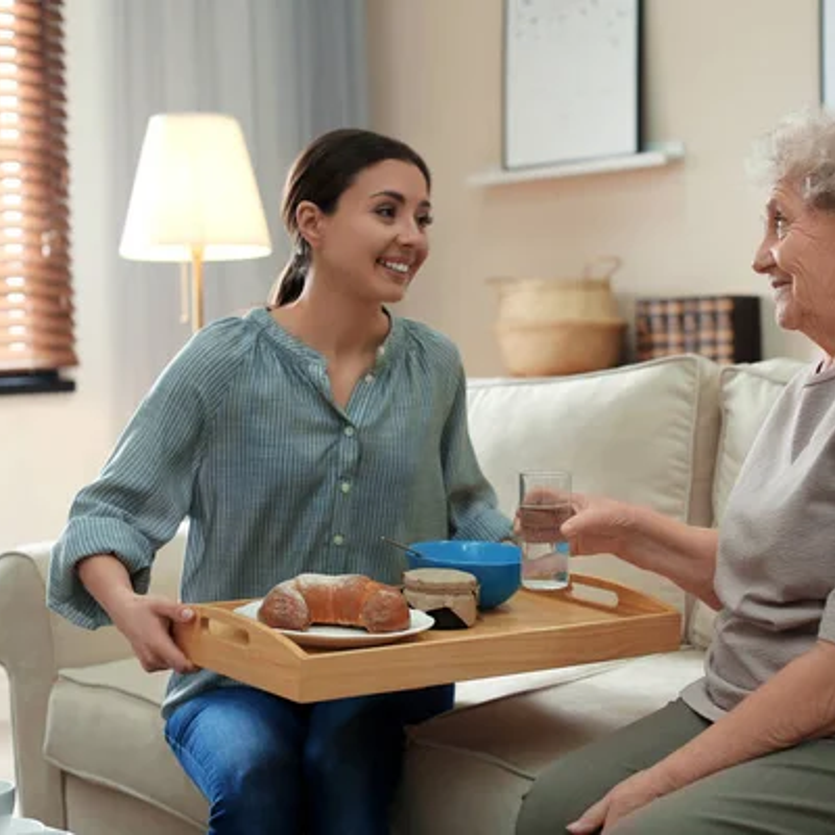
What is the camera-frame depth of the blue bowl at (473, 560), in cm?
177.8
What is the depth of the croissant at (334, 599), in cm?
156.9
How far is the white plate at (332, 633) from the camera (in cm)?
153.5
